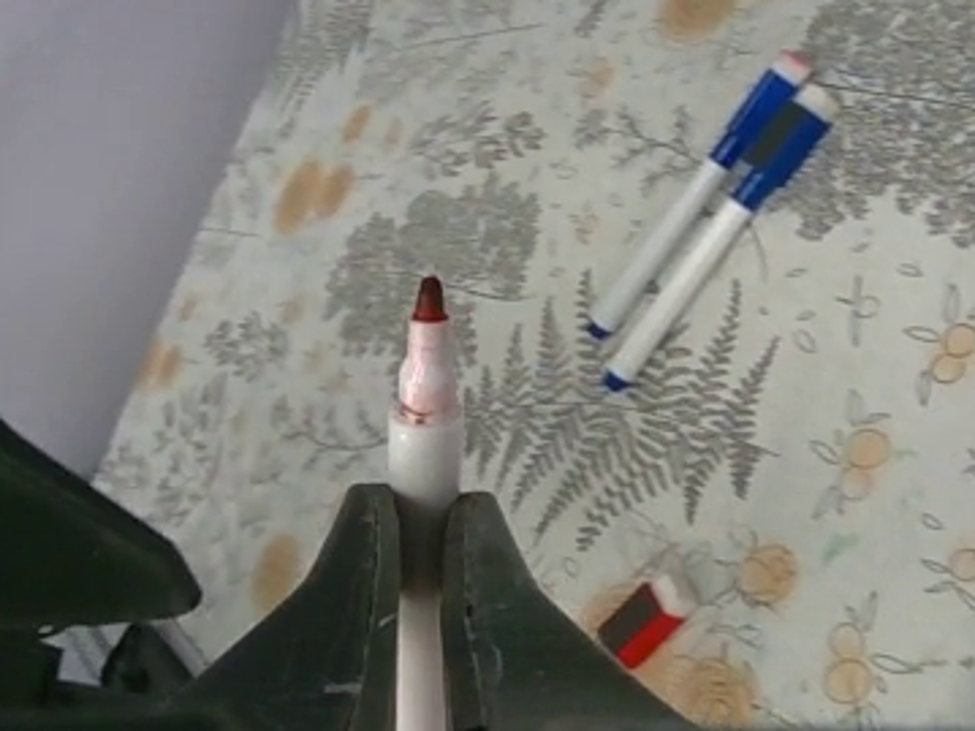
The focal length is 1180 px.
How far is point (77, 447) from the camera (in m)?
0.790
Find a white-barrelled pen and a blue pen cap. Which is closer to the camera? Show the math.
White-barrelled pen: pixel (427, 403), depth ≈ 13.6 cm
Blue pen cap: pixel (786, 74), depth ≈ 36.4 cm
Comparison: 13.6 < 36.4
Closer to the camera: white-barrelled pen
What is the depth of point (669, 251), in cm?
38.9
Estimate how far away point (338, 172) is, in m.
0.617
